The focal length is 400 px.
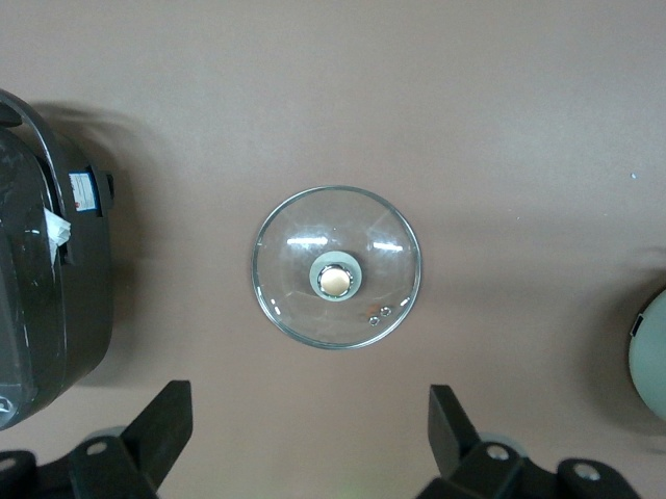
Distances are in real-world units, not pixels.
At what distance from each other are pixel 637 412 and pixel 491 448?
0.682 meters

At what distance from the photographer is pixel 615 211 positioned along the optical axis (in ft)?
1.819

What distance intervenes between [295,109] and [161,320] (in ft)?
1.197

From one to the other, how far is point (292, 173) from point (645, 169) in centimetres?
48.0

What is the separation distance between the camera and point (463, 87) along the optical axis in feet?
1.734

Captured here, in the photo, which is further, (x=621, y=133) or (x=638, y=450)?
(x=638, y=450)

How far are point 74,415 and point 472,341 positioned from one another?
0.636m

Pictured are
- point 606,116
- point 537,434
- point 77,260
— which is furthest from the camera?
point 537,434

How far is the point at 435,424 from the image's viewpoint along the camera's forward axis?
14.5cm

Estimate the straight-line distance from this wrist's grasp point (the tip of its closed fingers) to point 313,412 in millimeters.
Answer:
498

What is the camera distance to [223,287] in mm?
591

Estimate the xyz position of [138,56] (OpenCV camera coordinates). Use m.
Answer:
(-0.262, -0.262, 0.531)

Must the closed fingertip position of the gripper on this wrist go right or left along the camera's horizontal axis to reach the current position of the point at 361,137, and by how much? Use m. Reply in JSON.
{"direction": "right", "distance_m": 0.045}

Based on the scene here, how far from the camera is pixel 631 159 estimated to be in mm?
540

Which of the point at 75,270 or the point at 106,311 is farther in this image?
the point at 106,311

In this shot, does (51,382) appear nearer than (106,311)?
Yes

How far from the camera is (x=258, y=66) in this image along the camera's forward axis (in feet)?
1.737

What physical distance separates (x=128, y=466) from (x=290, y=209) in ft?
1.588

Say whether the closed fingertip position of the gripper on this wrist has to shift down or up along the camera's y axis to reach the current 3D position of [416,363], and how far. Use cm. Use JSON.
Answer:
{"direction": "down", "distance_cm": 10.2}

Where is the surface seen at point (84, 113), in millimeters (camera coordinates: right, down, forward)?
(-344, -192, 546)

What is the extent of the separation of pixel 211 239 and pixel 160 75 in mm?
229

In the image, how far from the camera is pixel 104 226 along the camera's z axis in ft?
1.716

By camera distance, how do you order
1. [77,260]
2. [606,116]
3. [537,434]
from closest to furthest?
[77,260] → [606,116] → [537,434]

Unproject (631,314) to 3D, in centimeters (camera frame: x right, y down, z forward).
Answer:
(43.0, 8.8, 58.2)

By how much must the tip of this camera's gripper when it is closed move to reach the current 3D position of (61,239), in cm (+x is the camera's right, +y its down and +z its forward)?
(-28.2, -7.8, 26.1)

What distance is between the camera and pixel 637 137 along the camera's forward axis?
0.535m

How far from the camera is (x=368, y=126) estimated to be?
0.541m
